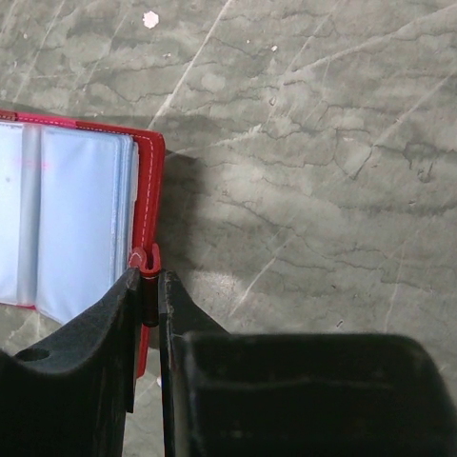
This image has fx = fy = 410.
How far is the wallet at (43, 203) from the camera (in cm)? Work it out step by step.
True size ≈ 9.0 cm
Edges: (32, 307), (53, 117)
Size in the image = √((53 - 32)² + (307 - 117)²) = 191 px
Depth = focal length × true size / size in the image = 410 × 9.0 / 191 = 19.3 cm
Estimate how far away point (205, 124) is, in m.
0.165
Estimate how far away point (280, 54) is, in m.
0.147
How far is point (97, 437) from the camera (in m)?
0.062
